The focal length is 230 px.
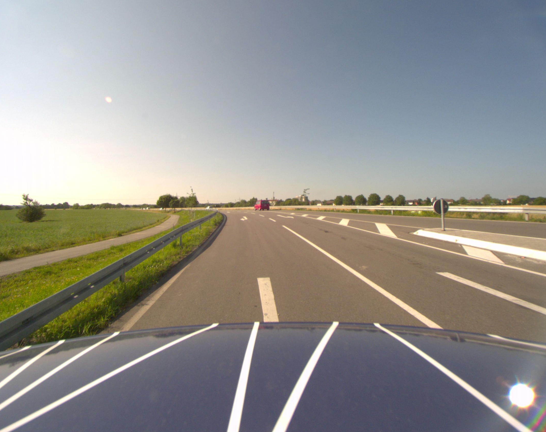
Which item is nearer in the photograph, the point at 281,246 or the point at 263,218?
the point at 281,246

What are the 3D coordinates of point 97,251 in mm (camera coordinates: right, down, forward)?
(-10396, 2097, 13229)

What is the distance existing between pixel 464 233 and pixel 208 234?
11.3 metres

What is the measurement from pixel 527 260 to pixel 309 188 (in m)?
40.3

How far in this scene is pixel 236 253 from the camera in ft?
25.3

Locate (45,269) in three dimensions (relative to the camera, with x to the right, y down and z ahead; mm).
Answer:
(-8938, 2073, 8654)

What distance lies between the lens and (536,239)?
8780mm

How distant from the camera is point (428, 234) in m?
9.78

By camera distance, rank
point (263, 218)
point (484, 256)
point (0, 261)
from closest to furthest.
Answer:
point (484, 256)
point (0, 261)
point (263, 218)

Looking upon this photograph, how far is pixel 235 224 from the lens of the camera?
17.1 meters

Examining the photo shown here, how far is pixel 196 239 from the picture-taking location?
9945 millimetres

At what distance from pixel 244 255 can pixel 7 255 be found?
12.6 metres

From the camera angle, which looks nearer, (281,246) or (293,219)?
(281,246)

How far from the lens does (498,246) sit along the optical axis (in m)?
7.19

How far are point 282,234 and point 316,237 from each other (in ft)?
6.28

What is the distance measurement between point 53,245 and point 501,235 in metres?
23.9

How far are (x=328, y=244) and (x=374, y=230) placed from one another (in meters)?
4.31

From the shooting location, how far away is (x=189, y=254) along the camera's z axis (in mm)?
7585

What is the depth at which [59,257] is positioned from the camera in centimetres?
1133

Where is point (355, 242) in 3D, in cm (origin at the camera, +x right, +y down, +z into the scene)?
(311, 98, 915)

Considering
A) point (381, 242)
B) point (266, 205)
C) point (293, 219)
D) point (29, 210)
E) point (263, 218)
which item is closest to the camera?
point (381, 242)

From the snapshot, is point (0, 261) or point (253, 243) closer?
point (253, 243)

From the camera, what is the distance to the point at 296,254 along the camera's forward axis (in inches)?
293
